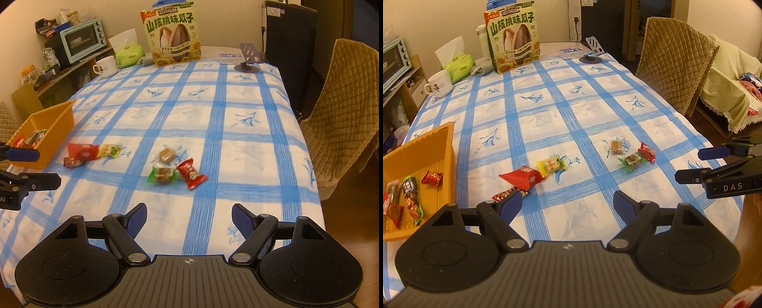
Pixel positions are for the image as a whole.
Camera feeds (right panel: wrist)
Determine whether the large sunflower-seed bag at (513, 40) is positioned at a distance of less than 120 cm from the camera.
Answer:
Yes
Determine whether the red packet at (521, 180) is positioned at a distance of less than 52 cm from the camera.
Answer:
Yes
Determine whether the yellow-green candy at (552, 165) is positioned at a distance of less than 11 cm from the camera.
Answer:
No
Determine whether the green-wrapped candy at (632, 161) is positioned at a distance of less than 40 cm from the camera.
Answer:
Yes
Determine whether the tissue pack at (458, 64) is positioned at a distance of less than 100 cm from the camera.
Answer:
Yes
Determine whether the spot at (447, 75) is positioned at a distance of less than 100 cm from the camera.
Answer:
Yes
